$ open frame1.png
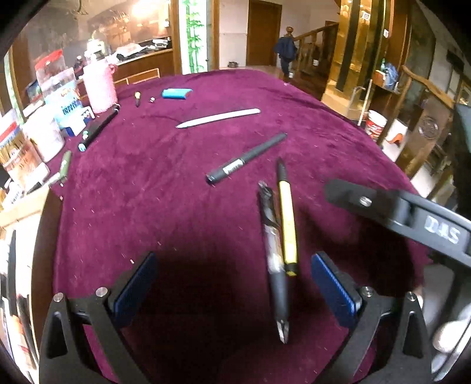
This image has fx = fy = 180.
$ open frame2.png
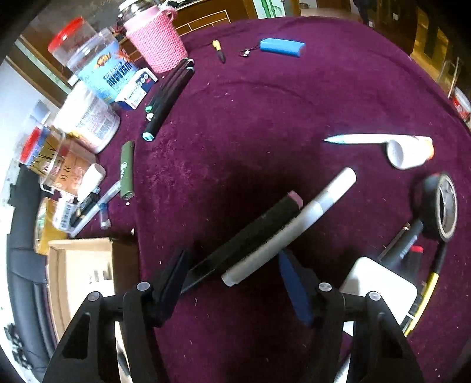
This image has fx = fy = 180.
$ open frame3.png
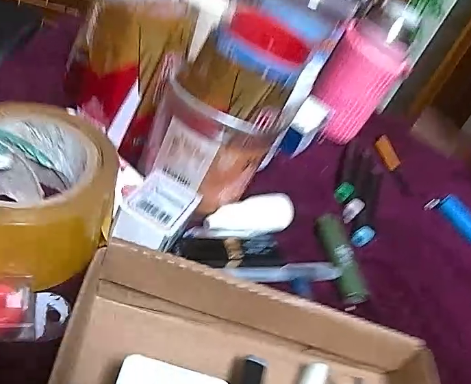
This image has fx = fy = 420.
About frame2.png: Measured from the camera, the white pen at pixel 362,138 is 0.122 m away.
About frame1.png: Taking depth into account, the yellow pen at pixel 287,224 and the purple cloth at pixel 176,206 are 0.103 m apart.
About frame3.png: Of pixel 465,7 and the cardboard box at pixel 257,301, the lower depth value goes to the cardboard box at pixel 257,301.
